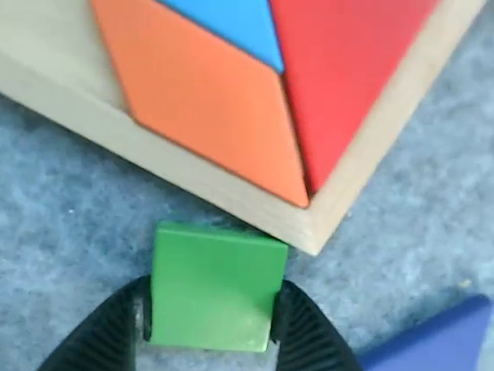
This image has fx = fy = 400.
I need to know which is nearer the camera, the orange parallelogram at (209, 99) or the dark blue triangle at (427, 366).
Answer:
the orange parallelogram
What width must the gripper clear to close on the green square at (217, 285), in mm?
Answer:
34 millimetres
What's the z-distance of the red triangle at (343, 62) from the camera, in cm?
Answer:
9.1 centimetres
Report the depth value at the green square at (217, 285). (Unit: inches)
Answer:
4.2 inches
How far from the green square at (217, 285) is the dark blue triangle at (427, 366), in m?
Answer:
0.067 metres
